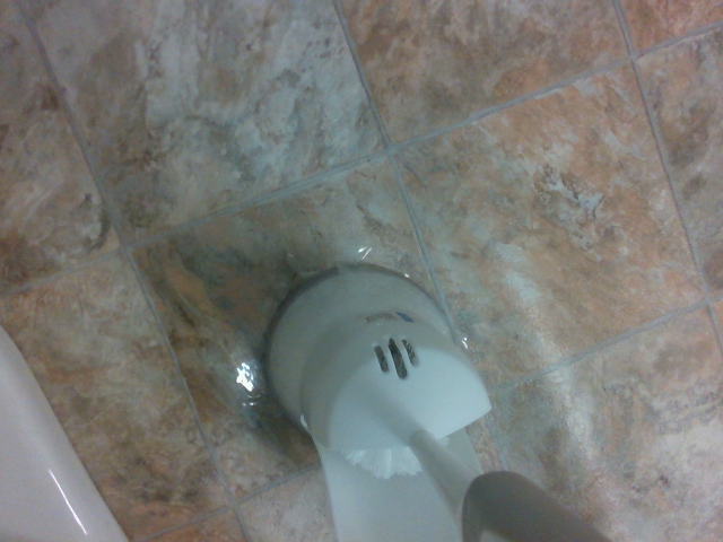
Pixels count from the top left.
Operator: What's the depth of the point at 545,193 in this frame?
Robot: around 20 inches
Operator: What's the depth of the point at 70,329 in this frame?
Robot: around 19 inches
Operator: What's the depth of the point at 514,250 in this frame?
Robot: around 20 inches
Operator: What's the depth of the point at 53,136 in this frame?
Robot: around 18 inches
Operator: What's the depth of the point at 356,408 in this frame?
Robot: around 13 inches
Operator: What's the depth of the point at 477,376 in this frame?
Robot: around 14 inches
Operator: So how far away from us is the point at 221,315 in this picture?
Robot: around 19 inches
